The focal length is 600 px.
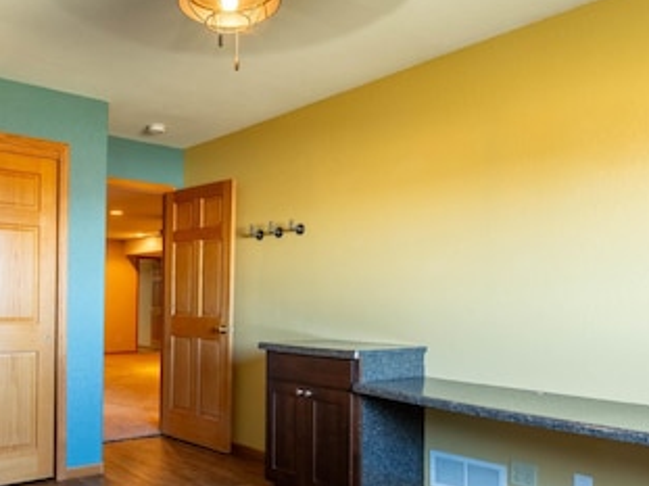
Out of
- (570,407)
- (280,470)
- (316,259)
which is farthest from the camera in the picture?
(316,259)

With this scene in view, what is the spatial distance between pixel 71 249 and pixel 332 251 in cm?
172

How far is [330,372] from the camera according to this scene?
10.8ft

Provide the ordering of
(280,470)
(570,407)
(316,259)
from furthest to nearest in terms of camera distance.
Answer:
(316,259)
(280,470)
(570,407)

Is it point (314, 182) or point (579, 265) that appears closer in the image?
point (579, 265)

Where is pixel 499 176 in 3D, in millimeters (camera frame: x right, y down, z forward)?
(841, -321, 3359)

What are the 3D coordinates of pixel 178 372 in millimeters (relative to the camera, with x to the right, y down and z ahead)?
(-1216, 1073, 4804)

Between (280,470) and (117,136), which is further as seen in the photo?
(117,136)

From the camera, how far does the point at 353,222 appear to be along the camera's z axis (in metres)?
3.99

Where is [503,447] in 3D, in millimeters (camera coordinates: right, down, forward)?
(867, 1037, 3203)

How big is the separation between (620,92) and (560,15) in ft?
1.62

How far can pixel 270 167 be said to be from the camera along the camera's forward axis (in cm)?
456

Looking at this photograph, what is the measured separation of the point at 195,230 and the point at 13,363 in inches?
72.2

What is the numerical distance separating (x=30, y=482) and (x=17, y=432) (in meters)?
0.34

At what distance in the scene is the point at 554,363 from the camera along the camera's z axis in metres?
3.08

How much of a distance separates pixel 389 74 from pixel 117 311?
9.59m

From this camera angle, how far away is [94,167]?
390cm

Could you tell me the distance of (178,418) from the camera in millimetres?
4787

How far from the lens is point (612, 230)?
9.77 feet

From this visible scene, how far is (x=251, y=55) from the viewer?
11.1 feet

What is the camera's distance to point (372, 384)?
3.17 m

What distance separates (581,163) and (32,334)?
310 cm

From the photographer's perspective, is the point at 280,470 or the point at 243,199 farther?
the point at 243,199
